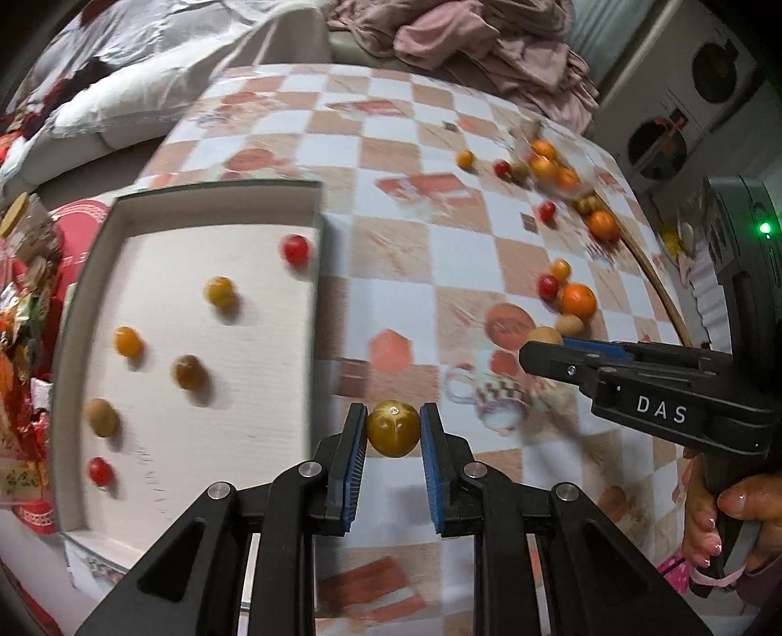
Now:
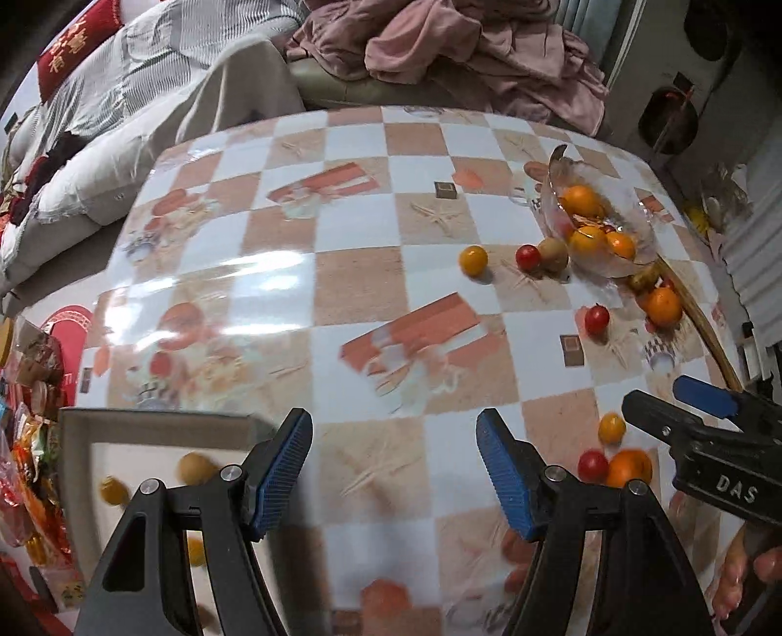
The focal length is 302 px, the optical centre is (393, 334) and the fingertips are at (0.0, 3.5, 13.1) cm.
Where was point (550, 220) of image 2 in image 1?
[520, 155]
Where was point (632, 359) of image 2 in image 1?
[576, 247]
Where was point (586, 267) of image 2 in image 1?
[543, 187]
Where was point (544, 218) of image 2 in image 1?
[516, 154]
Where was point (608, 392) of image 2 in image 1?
[557, 253]
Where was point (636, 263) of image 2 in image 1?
[581, 192]
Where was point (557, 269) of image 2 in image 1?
[521, 179]
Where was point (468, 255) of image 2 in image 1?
[463, 154]
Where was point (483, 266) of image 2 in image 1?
[471, 164]
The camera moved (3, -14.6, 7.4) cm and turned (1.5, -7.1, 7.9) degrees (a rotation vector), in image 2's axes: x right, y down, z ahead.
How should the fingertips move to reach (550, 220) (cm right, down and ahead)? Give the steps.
Match in image 1: (520, 155)
Lens distortion: too large to triangulate
Depth by eye ≈ 21.6 cm
Right of the camera ≈ 13.1 cm
Down from the camera ≈ -9.5 cm
Offset = (right, down, depth) - fingertips = (13.1, -9.5, 21.6) - (0.0, 3.5, 13.1) = (13.1, -13.0, 8.5) cm
Would closing now pinch that exact spot? no
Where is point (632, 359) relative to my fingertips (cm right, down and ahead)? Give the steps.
Match in image 1: (576, 247)
Lens distortion: too large to triangulate
Depth by eye ≈ 19.5 cm
Right of the camera ≈ 20.0 cm
Down from the camera ≈ 2.1 cm
Offset = (right, down, depth) - fingertips = (20.0, 2.1, 19.5) - (0.0, 3.5, 13.1) = (20.0, -1.4, 6.4) cm
Would closing now pinch that exact spot? no
